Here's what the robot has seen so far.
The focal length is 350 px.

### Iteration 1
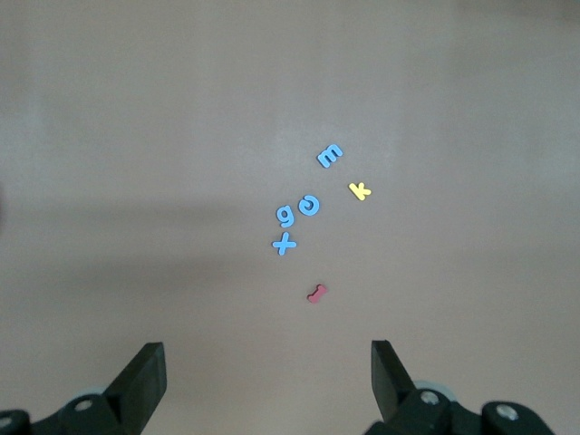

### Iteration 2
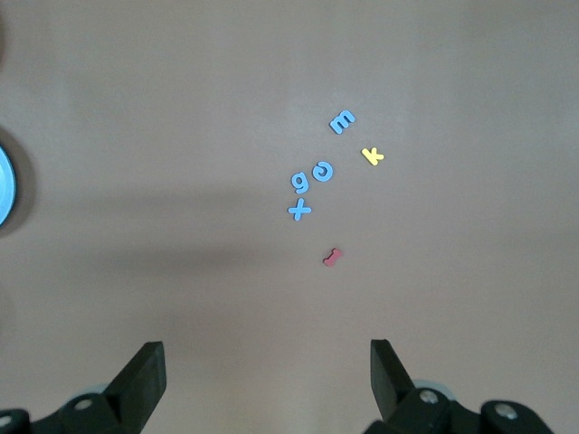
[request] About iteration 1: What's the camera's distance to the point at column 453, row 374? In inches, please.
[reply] Somewhere near 25.0 inches.
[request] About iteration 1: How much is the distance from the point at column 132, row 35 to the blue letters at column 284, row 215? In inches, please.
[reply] The distance is about 13.6 inches.
